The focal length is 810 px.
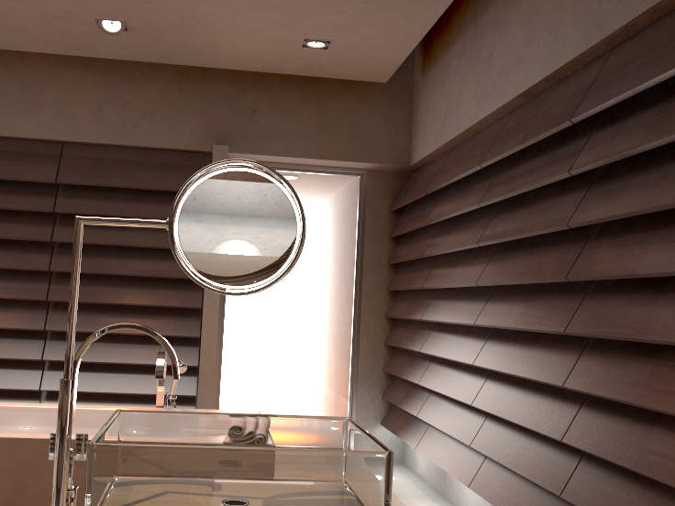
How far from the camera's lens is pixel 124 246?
17.5 feet

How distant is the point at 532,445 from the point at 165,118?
331 cm

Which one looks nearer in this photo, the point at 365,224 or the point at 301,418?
the point at 301,418

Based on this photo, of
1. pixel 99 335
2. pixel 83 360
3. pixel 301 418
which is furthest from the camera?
pixel 83 360

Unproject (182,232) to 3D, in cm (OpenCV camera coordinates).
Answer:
(-21, -3, 108)

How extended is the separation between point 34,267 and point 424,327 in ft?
8.17

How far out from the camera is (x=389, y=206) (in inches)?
230

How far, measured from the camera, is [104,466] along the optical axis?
1.06 m

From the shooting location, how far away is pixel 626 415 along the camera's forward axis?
2.59m

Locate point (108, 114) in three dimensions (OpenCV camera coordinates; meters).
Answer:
(-1.51, -0.92, 5.33)

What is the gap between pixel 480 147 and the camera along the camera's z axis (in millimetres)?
4175

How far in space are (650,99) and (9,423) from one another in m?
2.88

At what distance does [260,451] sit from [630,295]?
6.03 feet

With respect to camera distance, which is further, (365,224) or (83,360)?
(365,224)

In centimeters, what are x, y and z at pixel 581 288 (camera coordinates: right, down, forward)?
(89, 13, 298)

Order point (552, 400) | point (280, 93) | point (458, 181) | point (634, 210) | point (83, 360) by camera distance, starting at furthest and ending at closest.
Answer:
point (280, 93)
point (83, 360)
point (458, 181)
point (552, 400)
point (634, 210)

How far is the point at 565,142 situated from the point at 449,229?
1468mm

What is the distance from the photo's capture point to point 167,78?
17.7ft

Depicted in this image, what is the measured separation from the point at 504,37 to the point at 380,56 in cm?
108

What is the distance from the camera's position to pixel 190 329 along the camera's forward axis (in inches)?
208

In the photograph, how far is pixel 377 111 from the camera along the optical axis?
562 cm

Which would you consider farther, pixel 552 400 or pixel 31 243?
pixel 31 243

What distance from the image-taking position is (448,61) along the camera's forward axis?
485 cm
